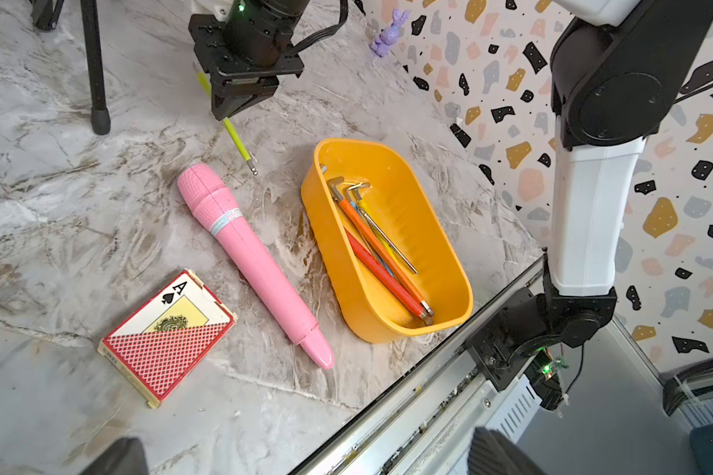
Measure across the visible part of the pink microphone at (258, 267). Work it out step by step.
Real size: about 22.7 cm
Endpoints: (187, 168), (329, 367)
Apparent size = sqrt((329 - 187)^2 + (367 - 168)^2) = 244 px
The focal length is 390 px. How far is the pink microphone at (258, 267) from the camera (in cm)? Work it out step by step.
Distance from the camera = focal length * real size / apparent size = 390 * 22.7 / 244 = 36.3 cm
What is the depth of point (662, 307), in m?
0.69
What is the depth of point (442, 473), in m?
0.40
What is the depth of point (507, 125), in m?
0.79
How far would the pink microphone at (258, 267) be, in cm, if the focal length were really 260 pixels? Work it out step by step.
Distance from the camera = focal length * real size / apparent size = 260 * 22.7 / 244 = 24.2 cm
